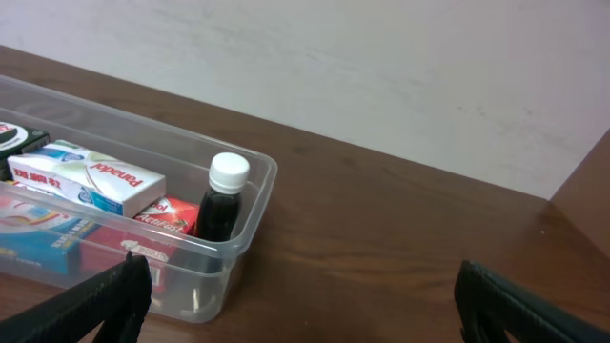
[request] Would pulling the red carton at (170,213) to the right bring it closer to the centre of the photo?
[reply] yes
[request] Would pulling the red carton at (170,213) to the left bring it closer to the centre of the photo?
[reply] no
[request] Which side edge of the image, right or left, would the container at (145,142) reach first if pushed sideways along the shortest route out?
[reply] left
